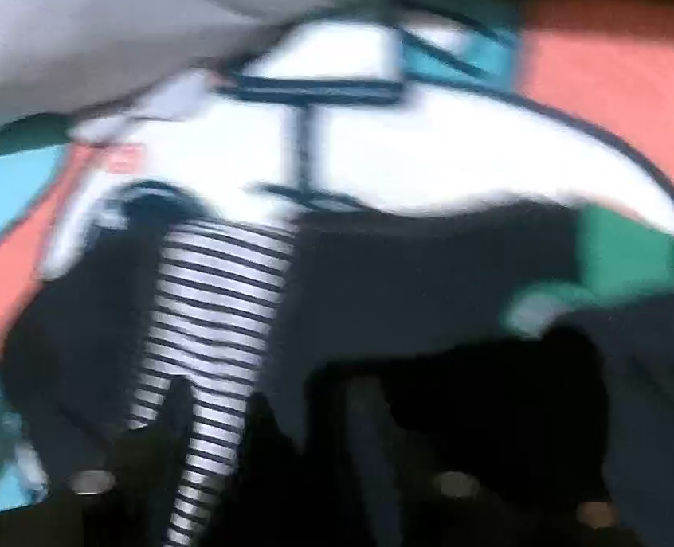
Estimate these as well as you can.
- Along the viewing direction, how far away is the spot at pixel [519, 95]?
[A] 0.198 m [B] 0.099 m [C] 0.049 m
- [A]
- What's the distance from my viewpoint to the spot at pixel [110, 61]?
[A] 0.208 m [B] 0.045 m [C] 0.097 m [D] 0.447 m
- [A]
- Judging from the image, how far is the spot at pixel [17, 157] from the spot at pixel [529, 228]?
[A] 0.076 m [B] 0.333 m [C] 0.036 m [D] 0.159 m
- [B]
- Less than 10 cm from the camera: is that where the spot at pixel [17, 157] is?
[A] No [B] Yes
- [A]
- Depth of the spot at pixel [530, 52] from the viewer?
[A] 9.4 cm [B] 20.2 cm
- [B]
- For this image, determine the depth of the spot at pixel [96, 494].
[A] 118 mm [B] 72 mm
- [B]
